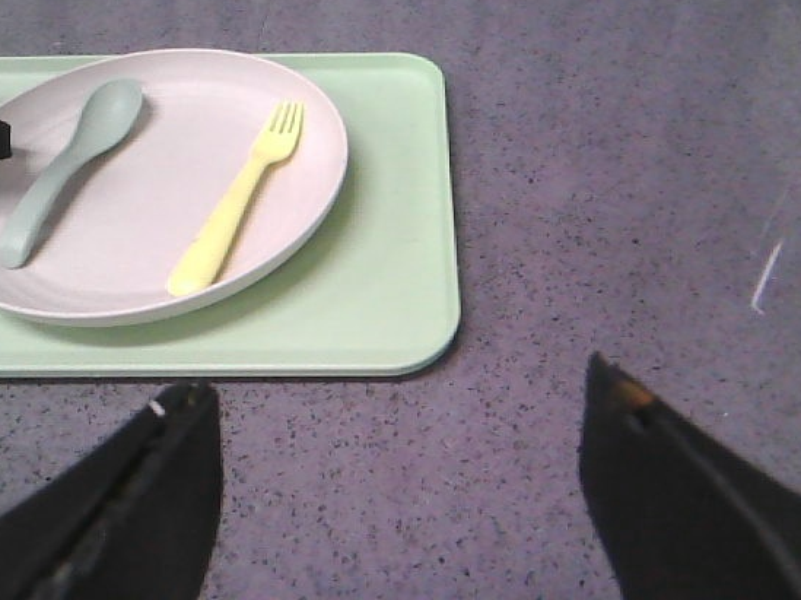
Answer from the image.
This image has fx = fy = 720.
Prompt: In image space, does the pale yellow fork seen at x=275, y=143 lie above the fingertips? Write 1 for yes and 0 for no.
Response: 1

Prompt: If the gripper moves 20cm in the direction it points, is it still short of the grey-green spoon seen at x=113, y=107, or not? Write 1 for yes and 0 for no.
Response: 1

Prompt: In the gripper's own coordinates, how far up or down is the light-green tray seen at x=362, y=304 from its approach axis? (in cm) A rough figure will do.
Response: down: 9cm

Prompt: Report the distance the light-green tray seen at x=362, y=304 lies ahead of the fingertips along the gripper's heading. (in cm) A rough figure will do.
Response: approx. 22cm

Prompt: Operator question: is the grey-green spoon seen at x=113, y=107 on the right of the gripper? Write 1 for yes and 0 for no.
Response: 0

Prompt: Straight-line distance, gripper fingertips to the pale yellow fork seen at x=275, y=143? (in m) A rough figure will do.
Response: approx. 0.34m

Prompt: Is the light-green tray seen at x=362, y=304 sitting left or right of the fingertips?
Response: left

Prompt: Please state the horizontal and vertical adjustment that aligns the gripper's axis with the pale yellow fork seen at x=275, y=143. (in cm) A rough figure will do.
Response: left: 7cm, then down: 3cm

